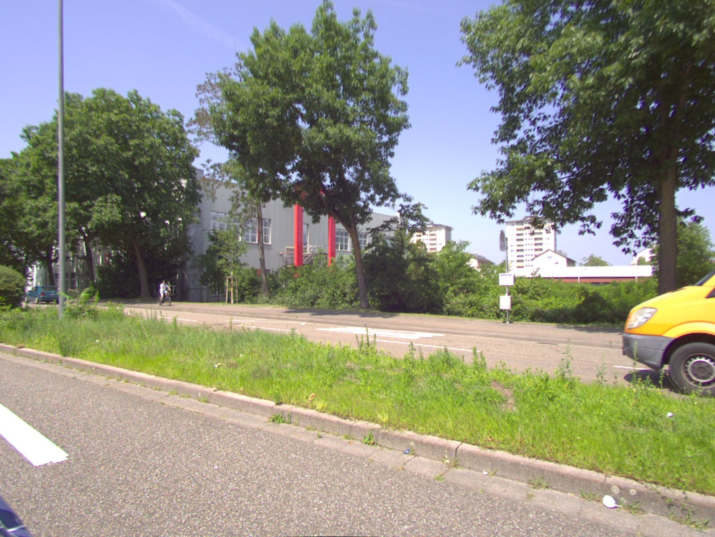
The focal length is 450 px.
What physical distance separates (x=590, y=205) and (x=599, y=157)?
1.47m

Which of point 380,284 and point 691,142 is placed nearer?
point 691,142

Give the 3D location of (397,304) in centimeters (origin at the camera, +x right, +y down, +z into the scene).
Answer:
(220, 194, 2495)

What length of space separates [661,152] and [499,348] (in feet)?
25.9

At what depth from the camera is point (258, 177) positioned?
2076 centimetres

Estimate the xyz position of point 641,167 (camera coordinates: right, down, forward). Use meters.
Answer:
(8.61, -2.99, 14.05)

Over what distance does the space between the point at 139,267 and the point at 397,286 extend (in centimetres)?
2411

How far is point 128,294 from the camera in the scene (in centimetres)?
4067

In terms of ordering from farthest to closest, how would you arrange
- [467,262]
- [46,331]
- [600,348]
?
[467,262] > [600,348] > [46,331]

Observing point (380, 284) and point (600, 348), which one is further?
point (380, 284)

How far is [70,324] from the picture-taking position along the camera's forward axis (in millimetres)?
10140

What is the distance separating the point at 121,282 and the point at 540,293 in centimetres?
3540

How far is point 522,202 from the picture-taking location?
18.8m

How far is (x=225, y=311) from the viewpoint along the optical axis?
24140mm

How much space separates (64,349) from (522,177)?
13.3 m

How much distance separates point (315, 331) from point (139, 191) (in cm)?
2769

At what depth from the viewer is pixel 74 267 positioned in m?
65.5

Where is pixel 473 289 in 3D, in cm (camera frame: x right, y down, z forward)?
(747, 131, 2942)

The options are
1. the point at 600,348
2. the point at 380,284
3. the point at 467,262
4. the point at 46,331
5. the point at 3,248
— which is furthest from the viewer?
the point at 3,248

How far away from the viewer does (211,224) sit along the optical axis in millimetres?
47807

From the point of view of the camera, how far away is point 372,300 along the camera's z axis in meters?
24.8

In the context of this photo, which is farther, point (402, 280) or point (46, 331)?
point (402, 280)

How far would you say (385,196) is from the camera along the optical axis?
21.5 meters
